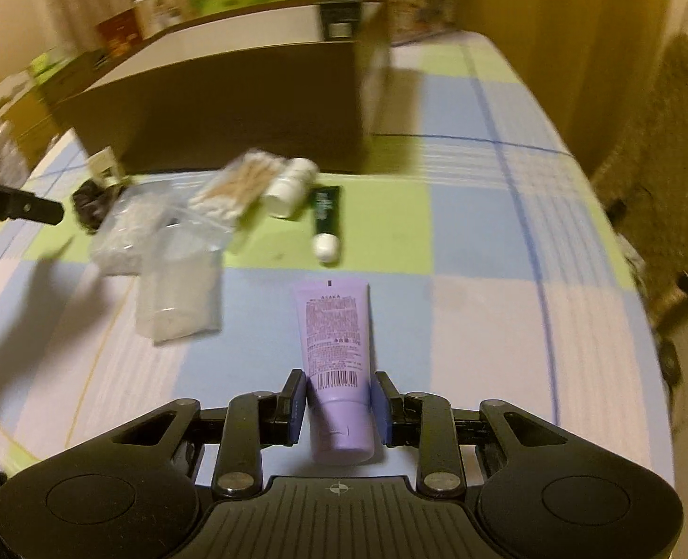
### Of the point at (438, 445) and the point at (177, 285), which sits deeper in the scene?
the point at (177, 285)

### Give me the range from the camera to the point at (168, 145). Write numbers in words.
twelve inches

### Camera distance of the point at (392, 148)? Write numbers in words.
twelve inches

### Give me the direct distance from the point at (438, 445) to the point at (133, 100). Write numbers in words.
fourteen inches

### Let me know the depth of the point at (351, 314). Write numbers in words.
six inches

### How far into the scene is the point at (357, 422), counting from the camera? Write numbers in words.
five inches

